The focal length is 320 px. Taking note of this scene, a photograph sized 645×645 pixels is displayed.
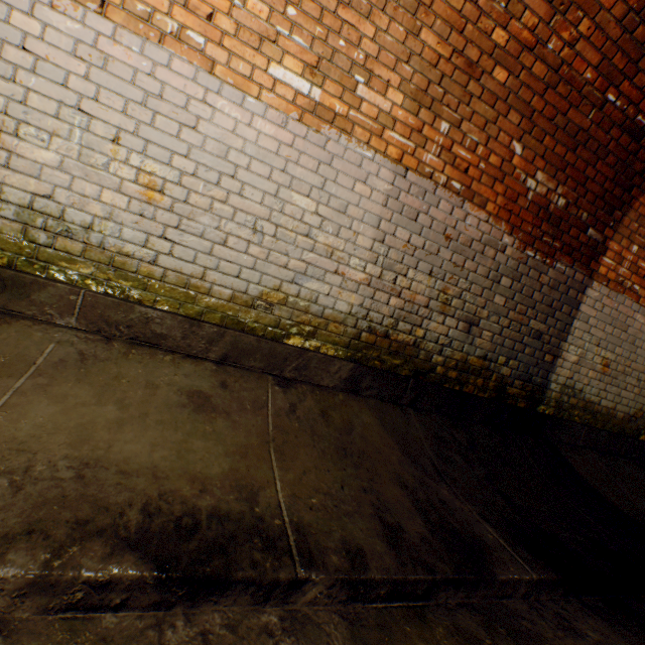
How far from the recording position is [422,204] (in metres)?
2.74

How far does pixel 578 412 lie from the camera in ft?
12.5

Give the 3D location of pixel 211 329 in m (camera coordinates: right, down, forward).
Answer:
(-0.77, 0.05, 2.24)

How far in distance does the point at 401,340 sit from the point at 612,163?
2811 mm

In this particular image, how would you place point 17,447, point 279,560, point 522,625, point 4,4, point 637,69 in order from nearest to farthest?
point 279,560, point 17,447, point 522,625, point 4,4, point 637,69

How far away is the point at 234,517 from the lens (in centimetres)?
130

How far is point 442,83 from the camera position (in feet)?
8.43

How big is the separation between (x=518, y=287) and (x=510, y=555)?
94.8 inches

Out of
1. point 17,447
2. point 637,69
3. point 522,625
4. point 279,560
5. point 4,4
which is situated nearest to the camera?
point 279,560

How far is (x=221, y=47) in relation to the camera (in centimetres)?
209

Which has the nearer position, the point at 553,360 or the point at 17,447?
the point at 17,447

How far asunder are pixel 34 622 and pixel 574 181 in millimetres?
4561

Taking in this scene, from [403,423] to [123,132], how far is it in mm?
2794

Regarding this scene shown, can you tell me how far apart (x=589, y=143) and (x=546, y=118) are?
22.8 inches

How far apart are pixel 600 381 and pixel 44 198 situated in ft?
18.2

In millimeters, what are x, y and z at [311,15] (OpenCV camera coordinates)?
(-72, -2095, 2201)

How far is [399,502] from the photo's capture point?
180 centimetres

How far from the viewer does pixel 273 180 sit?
91.7 inches

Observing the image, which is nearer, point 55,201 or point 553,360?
point 55,201

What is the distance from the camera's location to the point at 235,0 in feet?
6.77

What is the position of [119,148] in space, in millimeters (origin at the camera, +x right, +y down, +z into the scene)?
(-1266, -1083, 2010)

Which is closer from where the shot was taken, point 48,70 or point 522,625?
point 522,625

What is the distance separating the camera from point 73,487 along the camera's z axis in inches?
46.5
